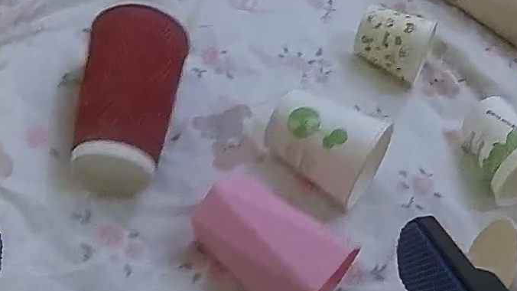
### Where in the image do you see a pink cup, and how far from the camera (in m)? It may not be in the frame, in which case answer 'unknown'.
(272, 259), 0.25 m

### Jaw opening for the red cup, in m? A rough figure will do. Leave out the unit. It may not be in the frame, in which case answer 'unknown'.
0.07

